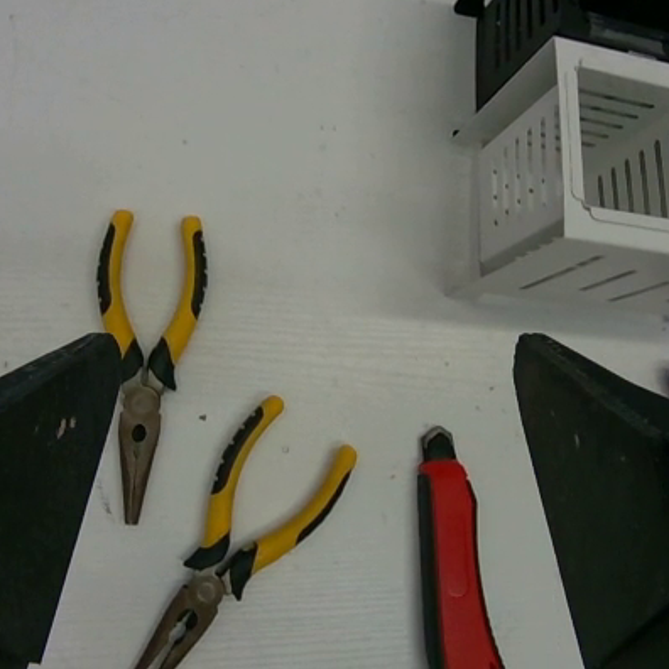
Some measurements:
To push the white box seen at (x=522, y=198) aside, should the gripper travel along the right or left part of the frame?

right

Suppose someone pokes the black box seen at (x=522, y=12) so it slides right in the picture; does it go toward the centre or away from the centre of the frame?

away from the centre

